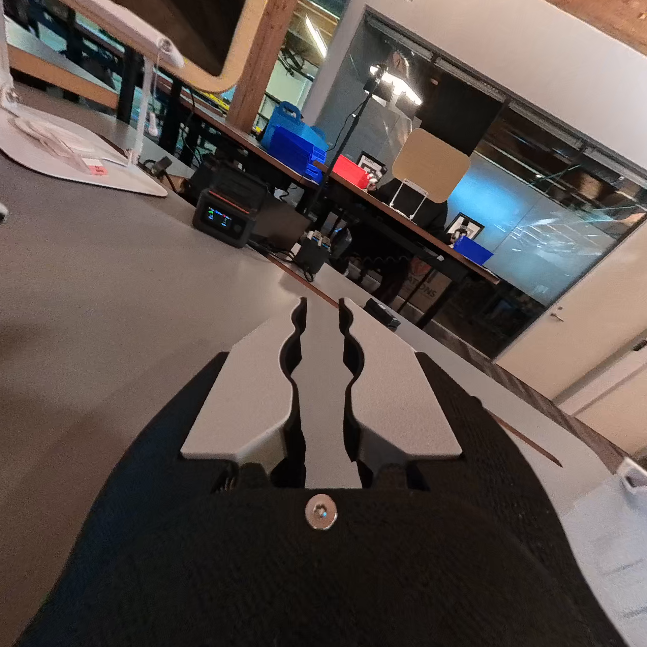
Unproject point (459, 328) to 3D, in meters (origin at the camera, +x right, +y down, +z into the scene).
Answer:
(1.910, 0.073, 3.812)

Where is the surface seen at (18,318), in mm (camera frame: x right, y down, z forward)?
(-174, -3, 155)

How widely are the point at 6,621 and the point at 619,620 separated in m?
0.27

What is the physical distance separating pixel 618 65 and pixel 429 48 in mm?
1748

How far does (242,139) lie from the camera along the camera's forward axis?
1598 millimetres

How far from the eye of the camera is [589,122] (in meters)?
2.71

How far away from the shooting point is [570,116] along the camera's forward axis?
2.74 m

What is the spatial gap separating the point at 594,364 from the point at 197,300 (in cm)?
472.2

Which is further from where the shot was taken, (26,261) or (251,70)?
(251,70)

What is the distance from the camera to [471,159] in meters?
3.18

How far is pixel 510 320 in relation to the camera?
140.07 inches

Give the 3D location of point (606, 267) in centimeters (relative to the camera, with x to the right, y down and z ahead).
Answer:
(317.3, -63.0, 304.8)

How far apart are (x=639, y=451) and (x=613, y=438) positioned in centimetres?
32.9

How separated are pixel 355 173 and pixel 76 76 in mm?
1532

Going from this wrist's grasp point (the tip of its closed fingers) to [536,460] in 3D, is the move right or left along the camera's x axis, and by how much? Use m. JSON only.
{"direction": "right", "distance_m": 0.282}

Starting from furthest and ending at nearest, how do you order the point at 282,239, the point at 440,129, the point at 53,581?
the point at 440,129
the point at 282,239
the point at 53,581

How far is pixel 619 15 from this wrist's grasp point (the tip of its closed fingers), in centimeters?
436.0

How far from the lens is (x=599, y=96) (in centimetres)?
263.2

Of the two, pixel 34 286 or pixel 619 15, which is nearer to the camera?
pixel 34 286

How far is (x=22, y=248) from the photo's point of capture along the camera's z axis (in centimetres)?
19.5

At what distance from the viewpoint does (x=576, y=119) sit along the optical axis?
2.73 m

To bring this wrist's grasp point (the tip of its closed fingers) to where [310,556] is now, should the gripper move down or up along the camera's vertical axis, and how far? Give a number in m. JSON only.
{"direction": "down", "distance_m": 0.052}

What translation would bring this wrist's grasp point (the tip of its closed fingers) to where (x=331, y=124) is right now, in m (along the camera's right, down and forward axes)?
(0.096, -2.511, 3.290)

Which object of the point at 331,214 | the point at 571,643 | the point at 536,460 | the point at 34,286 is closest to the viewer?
the point at 571,643

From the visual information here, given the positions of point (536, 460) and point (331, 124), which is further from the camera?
point (331, 124)

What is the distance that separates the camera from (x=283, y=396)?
0.08 m

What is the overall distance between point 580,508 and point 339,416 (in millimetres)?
193
